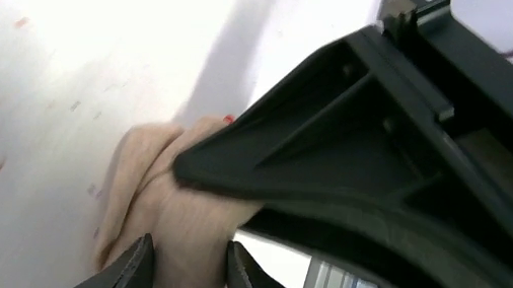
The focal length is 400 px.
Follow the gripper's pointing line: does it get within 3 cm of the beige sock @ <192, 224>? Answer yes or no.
yes
